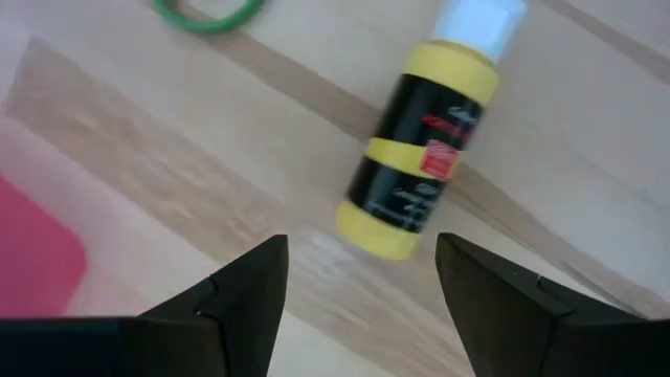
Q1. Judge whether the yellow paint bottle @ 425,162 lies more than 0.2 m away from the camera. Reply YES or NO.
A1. NO.

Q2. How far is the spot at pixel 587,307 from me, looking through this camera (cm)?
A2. About 6.1 cm.

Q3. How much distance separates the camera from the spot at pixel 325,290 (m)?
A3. About 0.164 m.

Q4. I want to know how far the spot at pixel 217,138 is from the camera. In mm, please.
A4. About 164 mm.

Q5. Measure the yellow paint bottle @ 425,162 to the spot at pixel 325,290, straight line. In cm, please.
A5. About 8.3 cm.

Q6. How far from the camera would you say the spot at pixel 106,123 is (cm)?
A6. About 17.4 cm.

